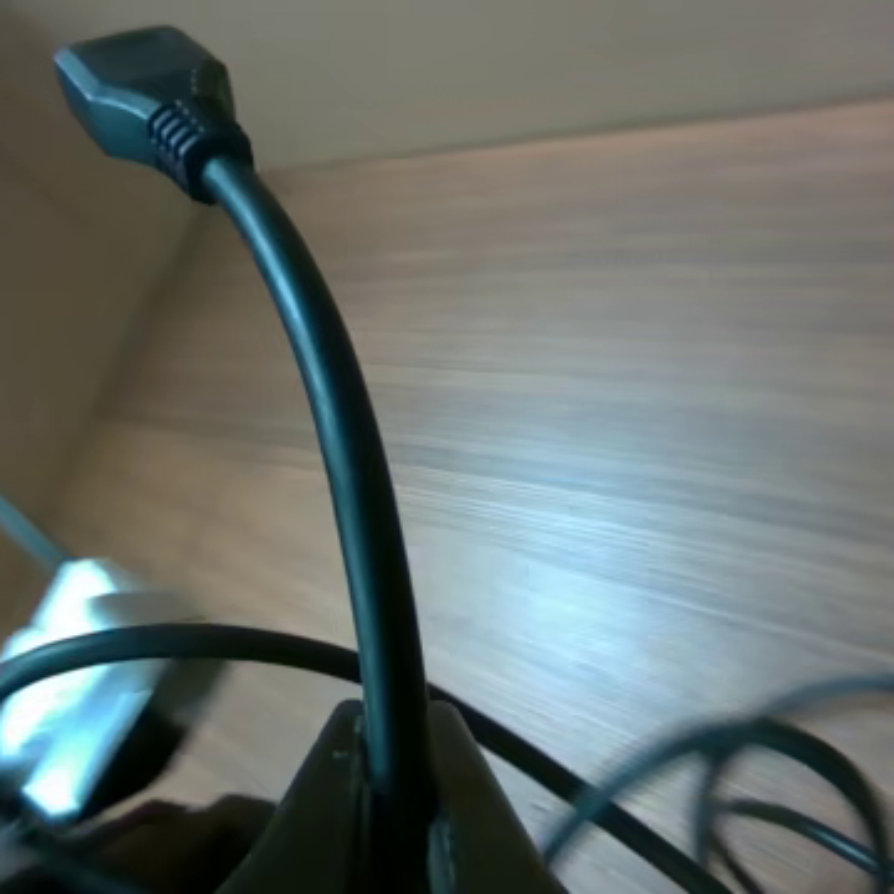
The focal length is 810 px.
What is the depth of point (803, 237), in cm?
40.6
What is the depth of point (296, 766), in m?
0.47
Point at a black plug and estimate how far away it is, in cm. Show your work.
Location: (147, 88)
Endpoints: (109, 153), (208, 55)
Span in pixels = sqrt((208 - 109)^2 + (153 - 55)^2) = 139 px
Physical span ≈ 2.1 cm
Distance from the camera = focal length * physical span / span in pixels = 810 * 2.1 / 139 = 12.2 cm
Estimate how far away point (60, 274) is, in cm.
77.2
